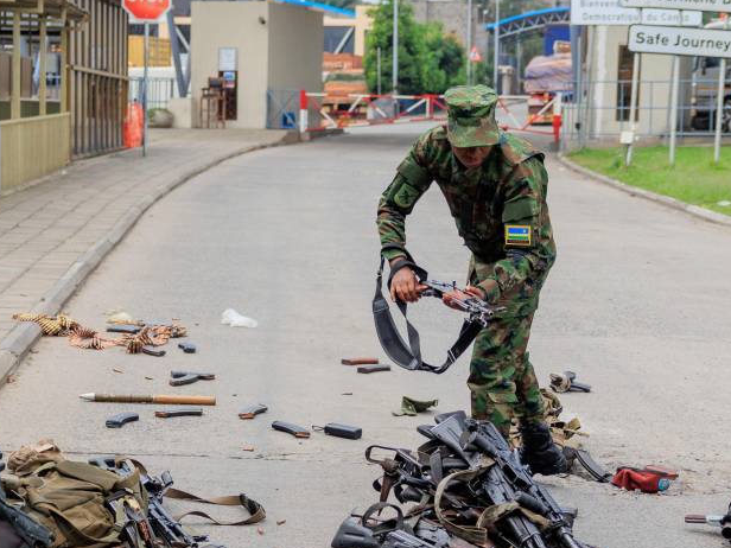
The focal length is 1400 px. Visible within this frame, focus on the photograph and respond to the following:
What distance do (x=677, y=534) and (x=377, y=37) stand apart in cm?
6418

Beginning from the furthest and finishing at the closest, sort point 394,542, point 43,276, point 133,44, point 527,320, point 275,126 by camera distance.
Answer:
point 133,44 → point 275,126 → point 43,276 → point 527,320 → point 394,542

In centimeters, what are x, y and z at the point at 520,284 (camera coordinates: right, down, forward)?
(67, 4, 607)

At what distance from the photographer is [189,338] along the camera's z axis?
9.98m

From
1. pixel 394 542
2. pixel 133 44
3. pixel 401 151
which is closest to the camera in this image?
pixel 394 542

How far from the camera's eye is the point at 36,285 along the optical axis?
11.6 m

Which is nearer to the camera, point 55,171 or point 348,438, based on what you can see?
point 348,438

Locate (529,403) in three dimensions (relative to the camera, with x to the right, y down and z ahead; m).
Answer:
(0.75, 0.59, 6.34)

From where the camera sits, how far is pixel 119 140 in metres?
30.8

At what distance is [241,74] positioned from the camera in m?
41.0

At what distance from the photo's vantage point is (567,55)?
68111mm

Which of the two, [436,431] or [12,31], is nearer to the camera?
[436,431]

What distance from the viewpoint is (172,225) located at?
17.1m

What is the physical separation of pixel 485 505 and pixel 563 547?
355 millimetres

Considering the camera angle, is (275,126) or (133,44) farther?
(133,44)

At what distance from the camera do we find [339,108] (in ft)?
190

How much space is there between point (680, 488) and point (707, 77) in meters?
33.7

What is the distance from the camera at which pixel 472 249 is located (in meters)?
6.56

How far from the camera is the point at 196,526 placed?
223 inches

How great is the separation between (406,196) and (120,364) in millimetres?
3296

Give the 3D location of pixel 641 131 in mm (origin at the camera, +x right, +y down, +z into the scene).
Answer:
(7131, -3695, 36061)

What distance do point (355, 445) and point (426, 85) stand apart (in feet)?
221

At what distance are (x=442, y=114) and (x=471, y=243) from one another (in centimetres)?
5245
